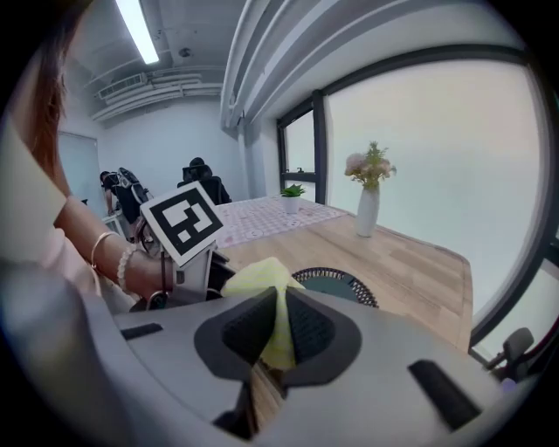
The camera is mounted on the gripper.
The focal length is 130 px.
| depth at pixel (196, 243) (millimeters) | 104 |
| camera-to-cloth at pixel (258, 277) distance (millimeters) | 118 |
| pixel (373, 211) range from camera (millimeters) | 399 |
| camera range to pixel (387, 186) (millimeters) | 780 |
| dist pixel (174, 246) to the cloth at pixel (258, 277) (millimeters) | 79 |
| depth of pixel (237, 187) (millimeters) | 2710 |
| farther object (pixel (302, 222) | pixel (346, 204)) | pixel (346, 204) |
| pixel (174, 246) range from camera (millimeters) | 89 |
